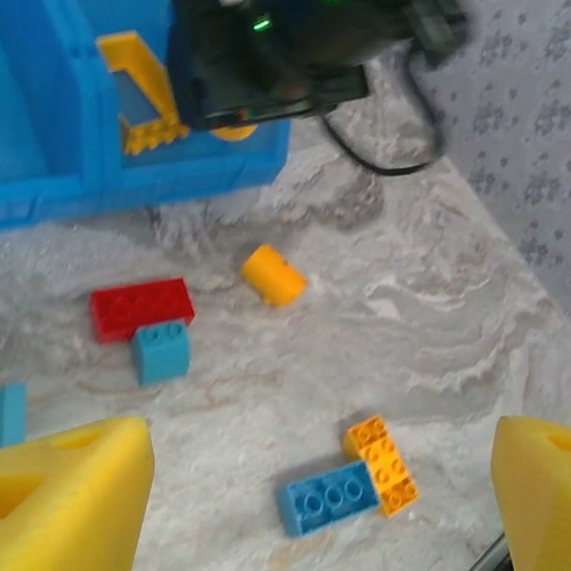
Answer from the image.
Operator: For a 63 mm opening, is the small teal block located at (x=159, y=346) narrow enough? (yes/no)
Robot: Yes
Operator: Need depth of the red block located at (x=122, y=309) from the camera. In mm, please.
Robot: 351
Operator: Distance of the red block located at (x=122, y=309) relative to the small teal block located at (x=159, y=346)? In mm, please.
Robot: 37
